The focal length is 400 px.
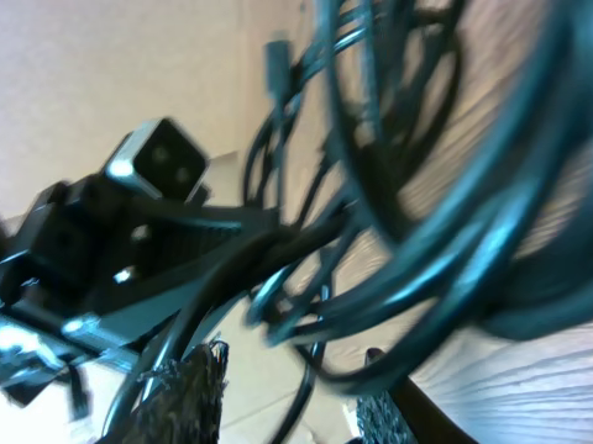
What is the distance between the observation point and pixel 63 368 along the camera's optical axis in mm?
186

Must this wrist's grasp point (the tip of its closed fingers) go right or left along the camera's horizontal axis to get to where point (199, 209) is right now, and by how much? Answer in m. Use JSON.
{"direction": "left", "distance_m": 0.042}

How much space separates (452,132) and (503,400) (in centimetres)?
24.1

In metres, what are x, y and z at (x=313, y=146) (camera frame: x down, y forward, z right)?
(-0.103, 0.545, 0.023)

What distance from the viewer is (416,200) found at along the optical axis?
1.183 ft

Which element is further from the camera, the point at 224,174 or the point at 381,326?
the point at 224,174

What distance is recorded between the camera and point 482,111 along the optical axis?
25.6 centimetres

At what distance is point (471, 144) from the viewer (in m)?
0.28

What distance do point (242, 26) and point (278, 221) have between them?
1.826 feet

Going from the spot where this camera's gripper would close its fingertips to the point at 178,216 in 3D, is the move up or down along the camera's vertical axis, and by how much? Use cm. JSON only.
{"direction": "up", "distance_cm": 3.7}

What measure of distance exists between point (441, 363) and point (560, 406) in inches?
5.81

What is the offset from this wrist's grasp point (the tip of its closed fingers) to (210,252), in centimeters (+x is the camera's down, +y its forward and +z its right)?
(-2.3, 6.2, -3.3)

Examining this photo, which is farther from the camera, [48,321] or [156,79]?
[156,79]

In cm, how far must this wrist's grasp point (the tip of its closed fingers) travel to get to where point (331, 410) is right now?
94.0

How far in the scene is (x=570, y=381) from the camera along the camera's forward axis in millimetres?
272

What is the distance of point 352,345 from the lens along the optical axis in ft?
2.35

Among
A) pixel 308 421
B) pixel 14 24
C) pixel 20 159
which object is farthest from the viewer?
pixel 308 421

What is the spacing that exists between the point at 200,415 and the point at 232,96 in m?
0.80

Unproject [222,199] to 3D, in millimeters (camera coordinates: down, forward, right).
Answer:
(-59, 1039, -190)

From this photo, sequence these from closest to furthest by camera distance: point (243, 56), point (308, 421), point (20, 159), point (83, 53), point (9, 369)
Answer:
point (9, 369)
point (83, 53)
point (243, 56)
point (20, 159)
point (308, 421)

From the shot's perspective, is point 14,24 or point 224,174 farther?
point 224,174

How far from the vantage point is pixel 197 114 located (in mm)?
823

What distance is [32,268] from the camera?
6.03 inches

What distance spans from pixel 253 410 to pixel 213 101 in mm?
681

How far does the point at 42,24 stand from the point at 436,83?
50.9cm

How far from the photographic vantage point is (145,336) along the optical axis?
0.17 meters

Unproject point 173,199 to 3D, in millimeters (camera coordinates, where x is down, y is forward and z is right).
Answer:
(-13, 221, -68)
